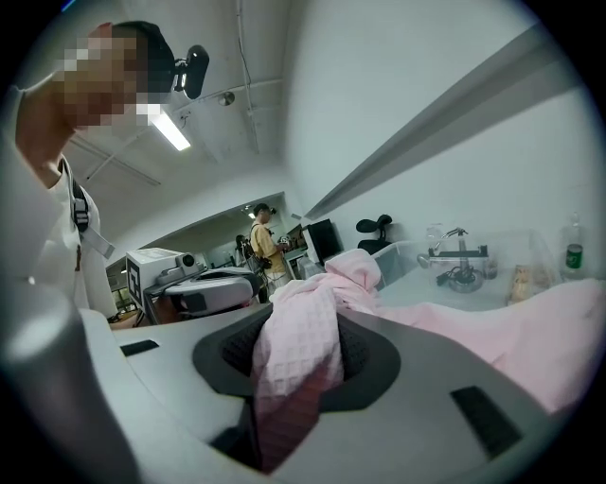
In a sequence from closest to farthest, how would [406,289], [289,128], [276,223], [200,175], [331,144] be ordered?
[406,289], [331,144], [289,128], [200,175], [276,223]

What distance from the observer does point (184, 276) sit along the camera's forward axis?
14.7cm

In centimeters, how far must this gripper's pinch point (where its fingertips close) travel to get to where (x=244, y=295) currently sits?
4.9

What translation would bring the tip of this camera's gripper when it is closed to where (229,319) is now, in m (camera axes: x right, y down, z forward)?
(-0.036, -0.003, -0.031)

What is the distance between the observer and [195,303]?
11.3 centimetres

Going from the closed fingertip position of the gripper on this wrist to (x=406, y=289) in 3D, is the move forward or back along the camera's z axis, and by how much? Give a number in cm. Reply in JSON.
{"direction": "forward", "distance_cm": 27.5}

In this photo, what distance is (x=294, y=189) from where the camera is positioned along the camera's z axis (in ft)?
9.09

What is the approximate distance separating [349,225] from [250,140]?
8.261 feet

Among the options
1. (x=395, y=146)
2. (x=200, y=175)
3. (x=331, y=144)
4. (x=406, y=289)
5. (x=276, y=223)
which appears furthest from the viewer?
(x=276, y=223)

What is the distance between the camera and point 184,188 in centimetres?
241.7

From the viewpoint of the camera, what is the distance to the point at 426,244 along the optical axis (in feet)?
1.14

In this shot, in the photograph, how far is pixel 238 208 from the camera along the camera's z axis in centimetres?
279.8

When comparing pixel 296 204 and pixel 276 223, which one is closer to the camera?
pixel 296 204

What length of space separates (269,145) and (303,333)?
126.68 inches

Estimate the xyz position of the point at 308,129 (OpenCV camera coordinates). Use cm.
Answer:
(8.9, -111.3, 127.0)

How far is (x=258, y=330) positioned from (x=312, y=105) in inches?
60.36

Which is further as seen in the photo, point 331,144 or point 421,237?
point 331,144

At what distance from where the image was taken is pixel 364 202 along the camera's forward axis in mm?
1172

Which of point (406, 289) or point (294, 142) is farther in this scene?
point (294, 142)

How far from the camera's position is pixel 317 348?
74 mm

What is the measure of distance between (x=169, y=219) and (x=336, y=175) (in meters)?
3.31

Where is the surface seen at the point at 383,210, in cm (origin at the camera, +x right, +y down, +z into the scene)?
(63.8, -20.6, 98.0)

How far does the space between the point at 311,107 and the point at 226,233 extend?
420.2cm

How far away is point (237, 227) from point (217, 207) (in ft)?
5.99

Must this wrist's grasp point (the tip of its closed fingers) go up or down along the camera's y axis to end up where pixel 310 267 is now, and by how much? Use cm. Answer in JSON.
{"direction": "down", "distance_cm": 30.2}

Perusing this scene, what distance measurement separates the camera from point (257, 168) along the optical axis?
106.70 inches

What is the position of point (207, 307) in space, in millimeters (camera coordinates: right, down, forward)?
(-88, 68, 116)
